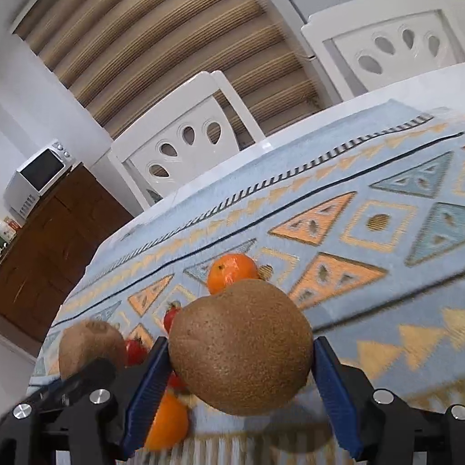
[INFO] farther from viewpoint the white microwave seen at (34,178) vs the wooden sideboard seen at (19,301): the white microwave
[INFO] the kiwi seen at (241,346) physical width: 5.4 centimeters
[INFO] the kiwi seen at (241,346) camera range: 9.3 centimeters
